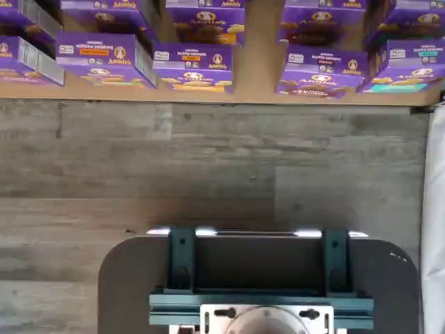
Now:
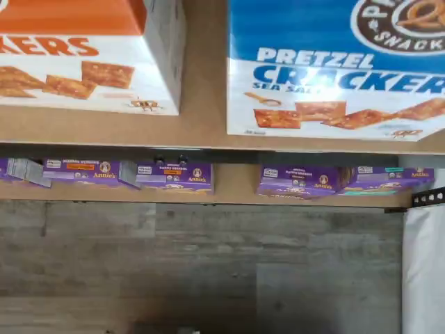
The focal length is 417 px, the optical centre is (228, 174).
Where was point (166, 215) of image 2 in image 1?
[183, 118]
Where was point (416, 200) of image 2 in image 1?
[444, 98]
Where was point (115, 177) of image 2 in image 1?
[130, 64]
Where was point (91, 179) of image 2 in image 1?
[106, 65]
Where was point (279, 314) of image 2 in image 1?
[297, 215]
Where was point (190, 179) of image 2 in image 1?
[210, 66]
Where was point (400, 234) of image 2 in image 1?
[425, 135]
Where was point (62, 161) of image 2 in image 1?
[75, 47]
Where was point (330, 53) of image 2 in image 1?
out of view
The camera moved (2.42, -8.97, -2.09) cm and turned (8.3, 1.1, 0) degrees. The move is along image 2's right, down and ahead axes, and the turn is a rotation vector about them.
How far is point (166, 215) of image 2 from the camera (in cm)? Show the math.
Same point in image 1: (183, 118)
Lens distortion: small
Without the rotation = (183, 118) rotated by (-8.3, -1.1, 0) degrees = (175, 179)
Parallax in y = 179 - 215 = -36 px
Pixels from centre = 179 - 174 = 5 px
Depth = (focal length * move down - pixels from centre * move ahead) / parallax = (417 * (-8.97) - 5 * (-2.09)) / (-36) = (-3740.49 - (-10.45)) / (-36) = -3730.04 / (-36) = 103.6 cm
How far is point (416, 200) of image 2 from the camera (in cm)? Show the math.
Same point in image 1: (444, 98)
Lens distortion: small
Without the rotation = (444, 98) rotated by (-8.3, -1.1, 0) degrees = (431, 160)
Parallax in y = 160 - 200 = -40 px
Pixels from centre = 160 - 174 = -14 px
Depth = (focal length * move down - pixels from centre * move ahead) / parallax = (417 * (-8.97) - (-14) * (-2.09)) / (-40) = (-3740.49 - 29.26) / (-40) = -3769.75 / (-40) = 94.2 cm
